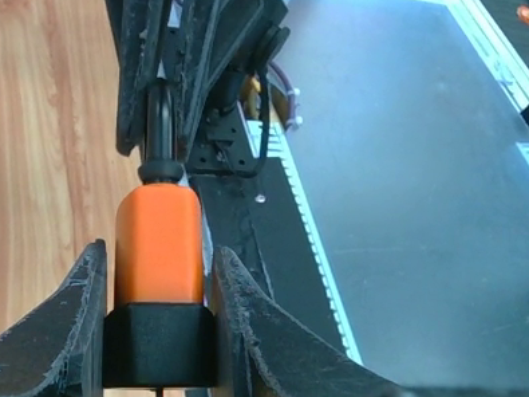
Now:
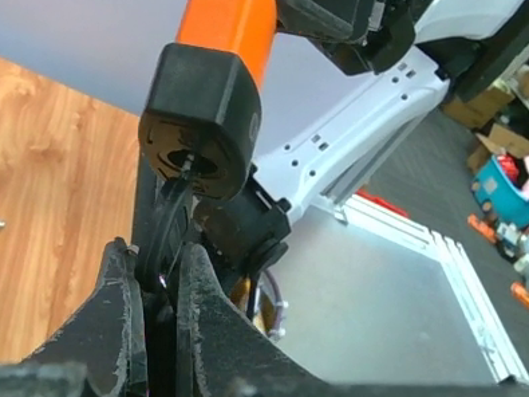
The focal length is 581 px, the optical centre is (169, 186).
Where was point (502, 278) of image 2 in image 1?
[508, 4]
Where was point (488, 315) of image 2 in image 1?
[502, 48]
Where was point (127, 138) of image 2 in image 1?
out of view
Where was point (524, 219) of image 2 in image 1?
out of view
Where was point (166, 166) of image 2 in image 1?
moved
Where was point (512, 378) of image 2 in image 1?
out of view
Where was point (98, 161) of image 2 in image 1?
out of view
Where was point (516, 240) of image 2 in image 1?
out of view
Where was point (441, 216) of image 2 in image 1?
out of view
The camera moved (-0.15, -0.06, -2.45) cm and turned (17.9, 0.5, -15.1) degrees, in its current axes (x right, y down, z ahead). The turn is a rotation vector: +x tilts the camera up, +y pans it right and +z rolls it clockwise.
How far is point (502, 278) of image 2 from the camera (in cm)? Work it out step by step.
Match in image 1: (508, 4)
Lens distortion: small
Without the rotation = (508, 4) rotated by (-17.9, -0.5, 15.1) degrees = (505, 279)
Parallax in x = 505 - 502 = 3 px, too small to triangulate
Depth by eye ≈ 304.5 cm
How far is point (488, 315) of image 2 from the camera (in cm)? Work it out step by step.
Match in image 1: (502, 48)
Lens distortion: small
Without the rotation = (502, 48) rotated by (-17.9, -0.5, 15.1) degrees = (495, 320)
Parallax in x = 495 - 488 = 7 px, too small to triangulate
Depth by eye ≈ 89.3 cm
